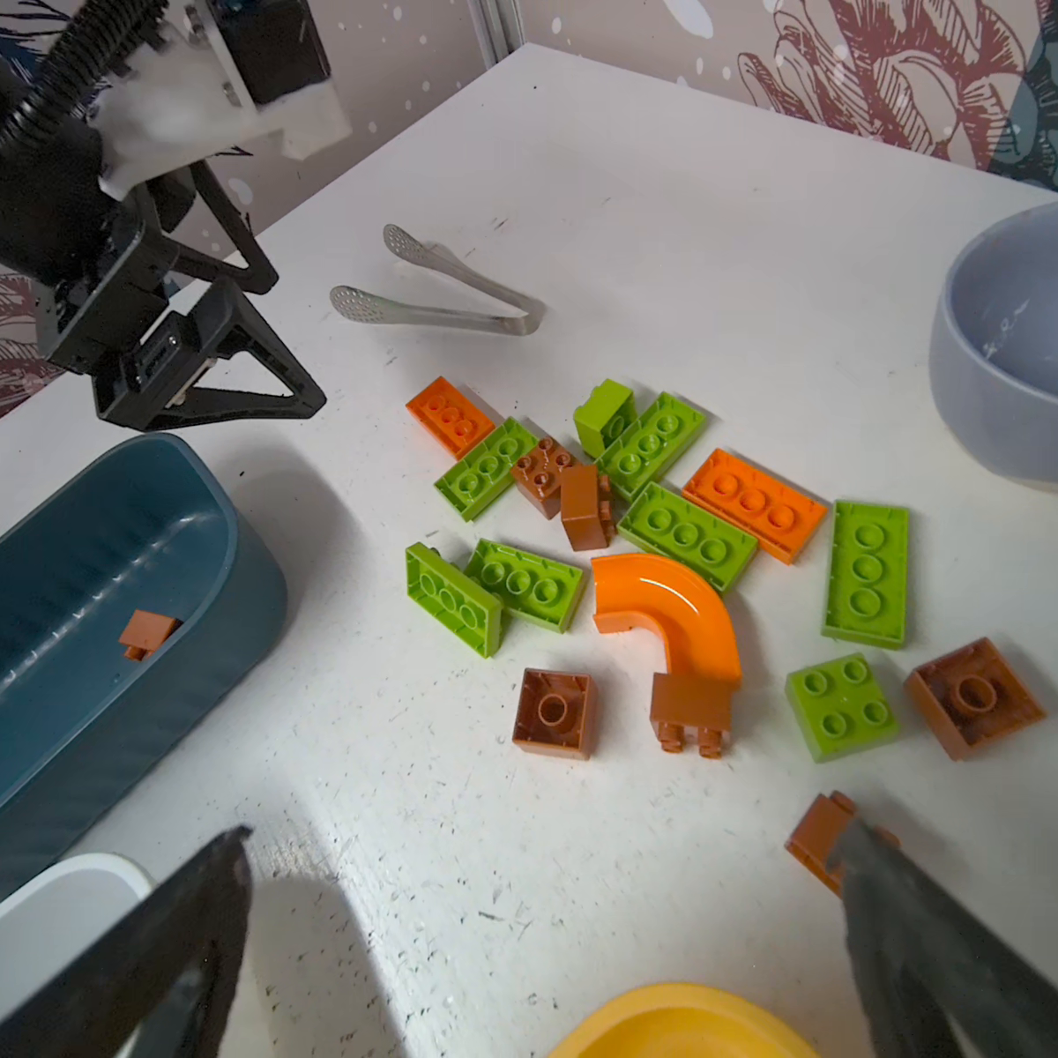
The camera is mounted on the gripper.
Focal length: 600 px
If objects are stored in an array ordered by image column, with index 0 at the left, which gets index 0: the curved orange arch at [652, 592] or the stray brown block at [976, 703]?
The curved orange arch.
Rotating the image by a half turn, which half holds the stray brown block at [976, 703], left or right?
Left.
